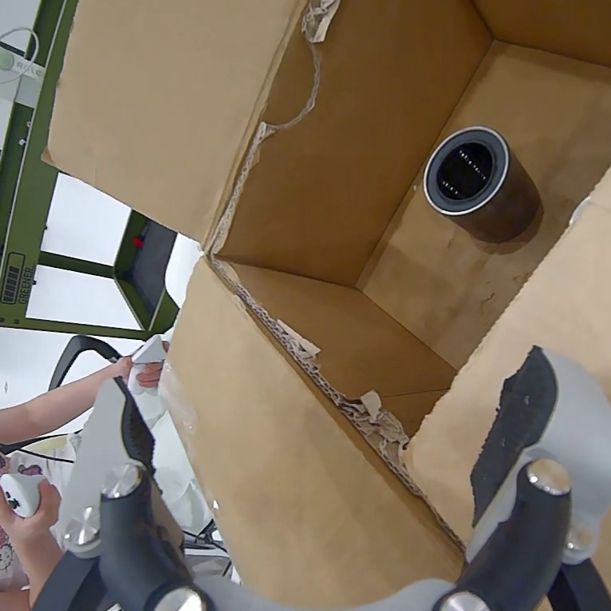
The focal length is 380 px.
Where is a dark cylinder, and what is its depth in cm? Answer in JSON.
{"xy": [491, 194], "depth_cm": 20.6}
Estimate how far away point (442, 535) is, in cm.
13.9
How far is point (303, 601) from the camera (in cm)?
17.6
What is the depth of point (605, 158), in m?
0.23
